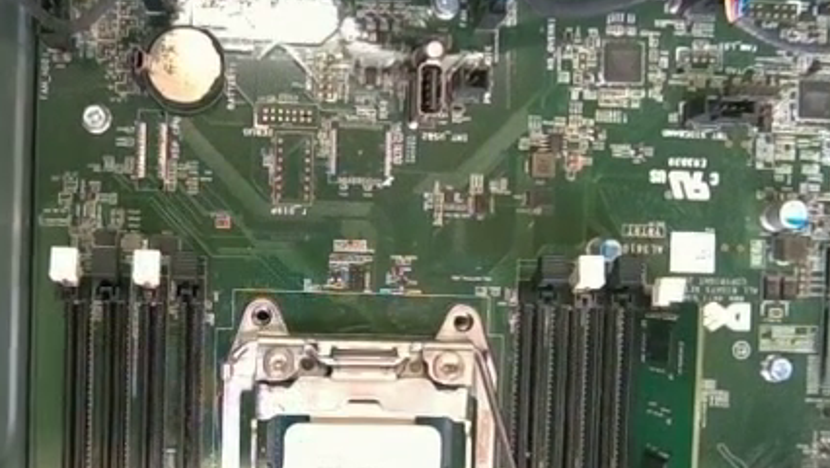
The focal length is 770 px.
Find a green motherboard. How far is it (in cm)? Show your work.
Location: (367, 158)
Edges: (33, 329), (827, 373)
Span in pixels = sqrt((827 - 33)^2 + (373 - 329)^2) = 795 px
Real span ≈ 22.9 cm
Depth = focal length * real span / span in pixels = 770 * 22.9 / 795 = 22.2 cm
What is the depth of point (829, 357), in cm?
22.3
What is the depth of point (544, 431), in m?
0.219
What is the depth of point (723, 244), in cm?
22.3
